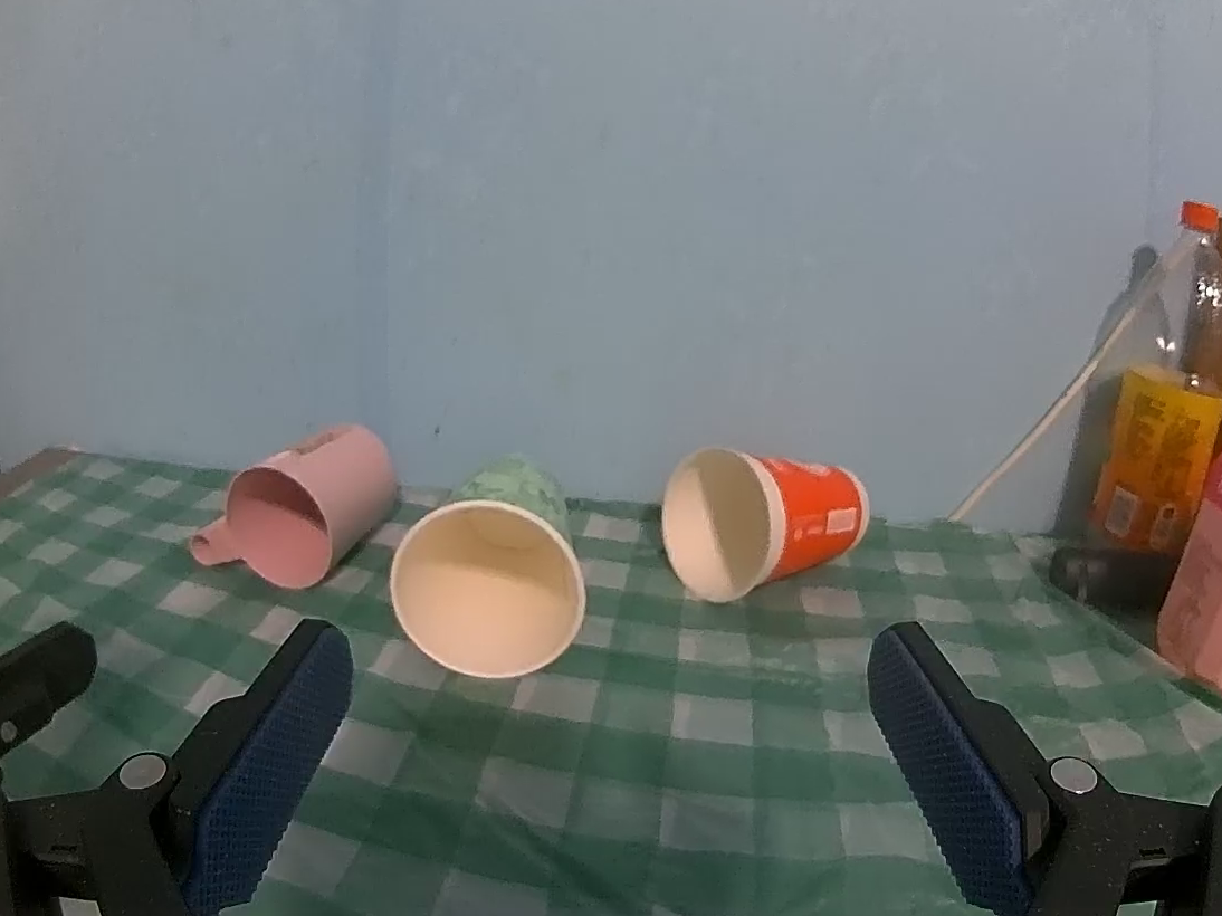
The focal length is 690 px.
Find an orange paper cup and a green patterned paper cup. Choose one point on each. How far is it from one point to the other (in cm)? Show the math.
Orange paper cup: pixel (742, 518), depth ~ 37.8 cm
Green patterned paper cup: pixel (487, 579), depth ~ 34.4 cm
Offset across the image ~ 13.8 cm
Depth offset = 37.8 - 34.4 = 3.4 cm
Distance = sqrt(offset across the image**2 + depth offset**2) = sqrt(13.8**2 + 3.4**2) = 14.2 cm
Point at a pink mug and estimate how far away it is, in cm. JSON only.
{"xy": [283, 508], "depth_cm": 37.6}
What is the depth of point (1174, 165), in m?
0.356
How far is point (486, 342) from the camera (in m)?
0.445
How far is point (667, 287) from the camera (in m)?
0.425
